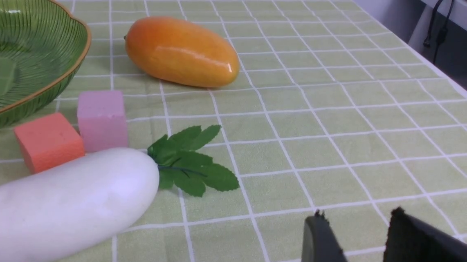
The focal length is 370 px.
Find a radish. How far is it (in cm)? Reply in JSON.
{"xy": [30, 221], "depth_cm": 19.6}
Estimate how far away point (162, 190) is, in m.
0.277
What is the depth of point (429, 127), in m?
0.365
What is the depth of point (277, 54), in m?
0.449
